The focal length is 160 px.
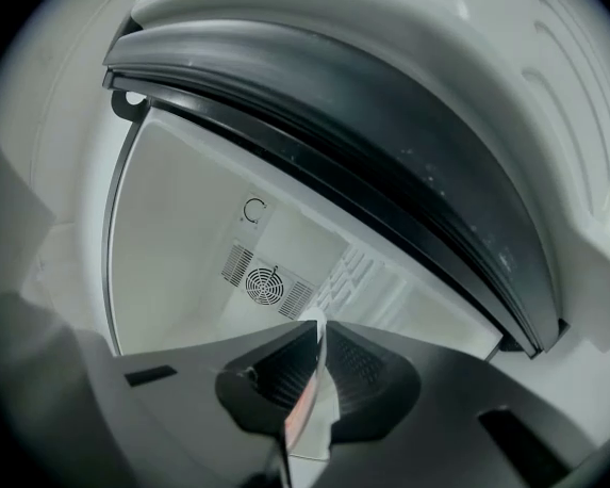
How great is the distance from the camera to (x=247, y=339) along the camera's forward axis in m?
0.07

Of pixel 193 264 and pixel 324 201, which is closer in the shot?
pixel 324 201

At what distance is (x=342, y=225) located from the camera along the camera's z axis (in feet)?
0.28

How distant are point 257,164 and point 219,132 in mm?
34

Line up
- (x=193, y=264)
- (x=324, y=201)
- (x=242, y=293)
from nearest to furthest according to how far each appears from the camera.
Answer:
(x=324, y=201) → (x=193, y=264) → (x=242, y=293)

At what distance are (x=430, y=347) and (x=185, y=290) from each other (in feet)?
1.27

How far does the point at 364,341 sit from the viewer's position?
0.07 m

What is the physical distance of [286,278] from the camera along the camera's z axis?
0.31m

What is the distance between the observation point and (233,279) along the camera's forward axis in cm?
33.0

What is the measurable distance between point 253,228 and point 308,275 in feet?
0.45

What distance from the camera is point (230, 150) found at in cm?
8.3

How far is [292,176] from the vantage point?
0.08 metres

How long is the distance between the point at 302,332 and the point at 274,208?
0.24m

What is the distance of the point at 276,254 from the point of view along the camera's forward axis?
30.8 cm

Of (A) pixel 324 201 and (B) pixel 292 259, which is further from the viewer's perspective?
(B) pixel 292 259

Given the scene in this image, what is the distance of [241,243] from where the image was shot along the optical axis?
31.3 centimetres

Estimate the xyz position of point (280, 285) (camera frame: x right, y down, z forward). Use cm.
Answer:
(-4.9, 8.1, 31.5)

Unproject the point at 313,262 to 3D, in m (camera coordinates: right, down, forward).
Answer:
(0.016, 0.035, 0.303)

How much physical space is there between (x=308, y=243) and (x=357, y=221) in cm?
21.7

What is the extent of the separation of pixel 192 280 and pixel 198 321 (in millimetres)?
112

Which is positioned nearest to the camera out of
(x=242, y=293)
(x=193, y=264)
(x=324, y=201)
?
(x=324, y=201)

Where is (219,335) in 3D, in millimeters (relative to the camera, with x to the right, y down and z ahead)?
(-205, 214, 335)

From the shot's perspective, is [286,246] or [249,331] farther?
[249,331]
